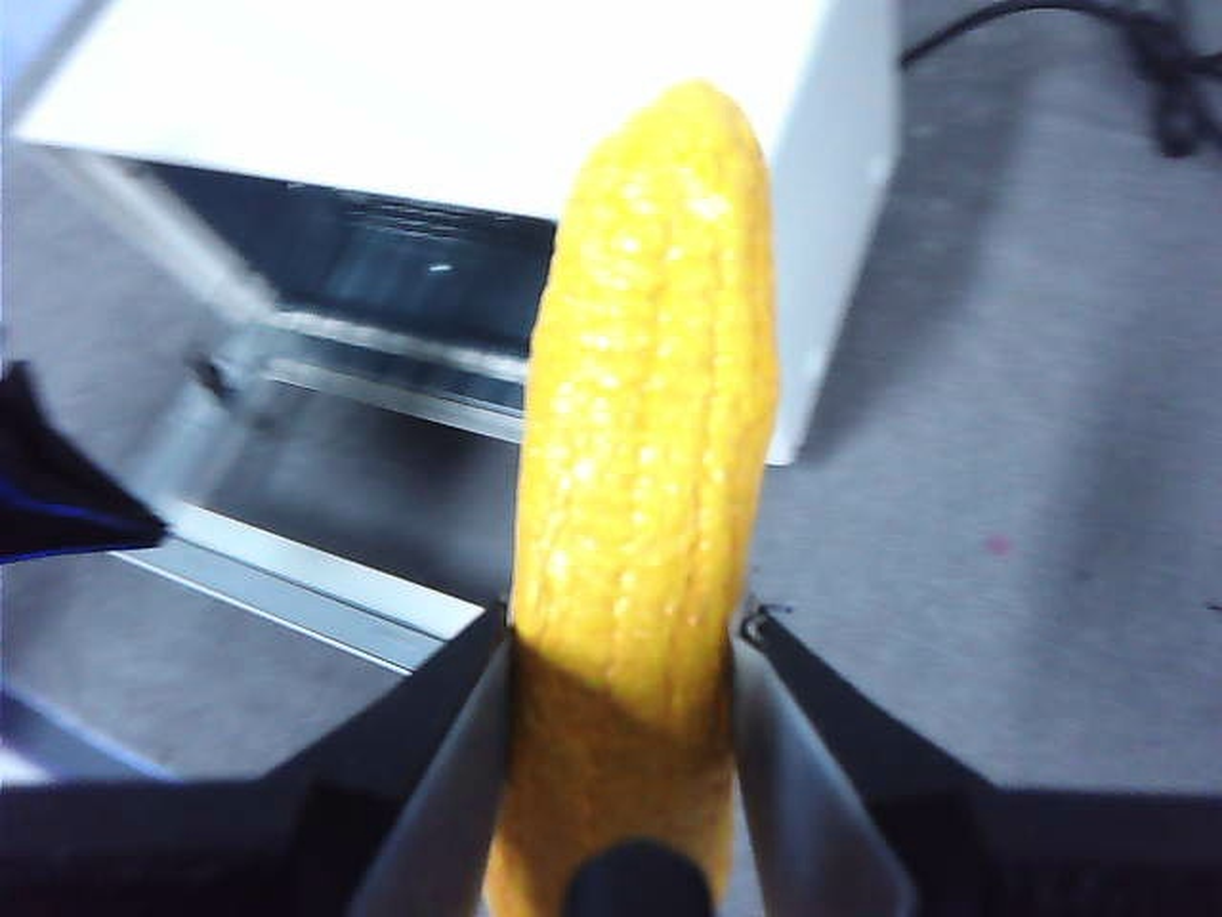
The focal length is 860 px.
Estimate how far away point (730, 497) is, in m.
0.11
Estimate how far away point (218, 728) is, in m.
0.47
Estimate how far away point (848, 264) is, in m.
0.43
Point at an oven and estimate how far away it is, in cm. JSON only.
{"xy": [575, 115], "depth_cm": 31.6}
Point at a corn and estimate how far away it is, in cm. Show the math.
Location: (650, 423)
Opposite edges: (518, 491), (754, 512)
Size in pixels = sqrt((754 - 518)^2 + (512 - 491)^2) = 237 px
Actual size: about 3.1 cm
Distance from the camera = focal length * actual size / size in pixels = 860 * 3.1 / 237 = 11.2 cm
